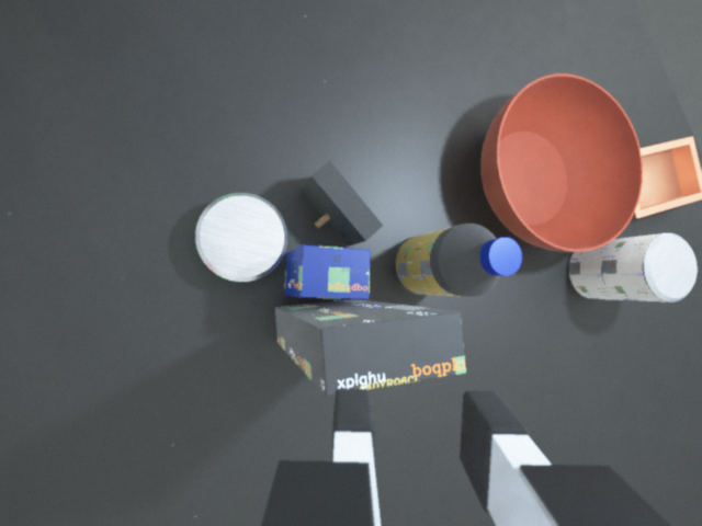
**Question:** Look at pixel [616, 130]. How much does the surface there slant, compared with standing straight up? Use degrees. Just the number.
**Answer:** 7

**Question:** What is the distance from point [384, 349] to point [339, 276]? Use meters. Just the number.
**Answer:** 0.129

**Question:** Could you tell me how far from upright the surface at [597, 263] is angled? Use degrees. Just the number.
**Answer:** 0

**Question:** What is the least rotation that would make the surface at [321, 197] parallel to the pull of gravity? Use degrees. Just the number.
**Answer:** 1

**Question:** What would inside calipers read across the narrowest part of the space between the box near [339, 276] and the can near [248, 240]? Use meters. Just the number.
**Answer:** 0.005

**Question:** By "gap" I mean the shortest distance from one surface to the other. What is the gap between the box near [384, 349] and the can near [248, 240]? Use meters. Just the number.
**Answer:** 0.034

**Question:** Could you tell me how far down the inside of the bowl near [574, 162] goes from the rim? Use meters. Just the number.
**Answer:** 0.073

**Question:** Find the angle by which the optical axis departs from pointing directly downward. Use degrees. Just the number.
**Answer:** 17

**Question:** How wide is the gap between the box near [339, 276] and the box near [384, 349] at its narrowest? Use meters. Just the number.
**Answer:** 0.004

